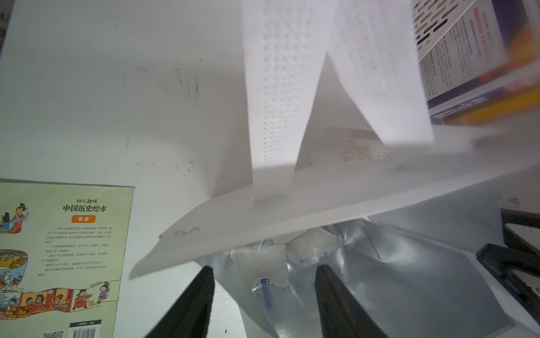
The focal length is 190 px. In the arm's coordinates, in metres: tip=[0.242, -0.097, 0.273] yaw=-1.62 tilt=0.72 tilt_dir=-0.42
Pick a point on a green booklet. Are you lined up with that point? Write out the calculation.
Green booklet: pixel (62, 223)
Where the gripper would land if it went straight down: (221, 225)
Gap right in the image: about -0.234 m
Gap up in the image: about 0.008 m
Image right, in the arm's axes = (cos(yaw), sin(yaw)) = (cos(-1.62), sin(-1.62)) = (-0.049, -0.999)
Image up, in the arm's axes = (-sin(yaw), cos(yaw)) = (0.999, -0.049)
Move = gap right * image right + gap up * image up = -0.234 * (-0.049, -0.999) + 0.008 * (0.999, -0.049) = (0.019, 0.233) m
Goal = tip + move = (0.242, -0.097) + (0.019, 0.233) = (0.261, 0.136) m
Length of the move = sqrt(0.019^2 + 0.233^2) = 0.234 m
Lined up (within 0.02 m)? 0.234 >= 0.02, so no
